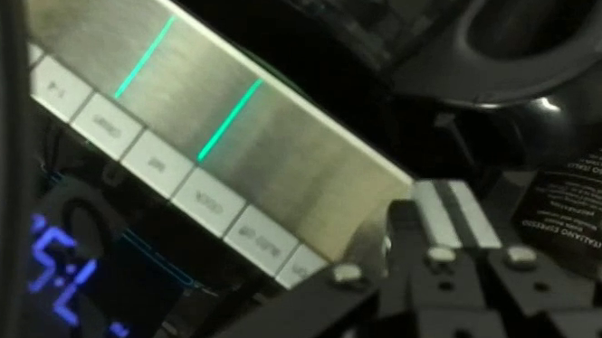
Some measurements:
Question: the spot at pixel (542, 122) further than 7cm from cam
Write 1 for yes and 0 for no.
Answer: 1

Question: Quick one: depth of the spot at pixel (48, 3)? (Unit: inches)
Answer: 7.0

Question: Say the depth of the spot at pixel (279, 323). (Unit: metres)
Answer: 0.107

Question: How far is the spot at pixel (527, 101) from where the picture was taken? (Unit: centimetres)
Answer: 18.0

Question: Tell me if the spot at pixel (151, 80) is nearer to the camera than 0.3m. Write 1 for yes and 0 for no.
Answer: 1

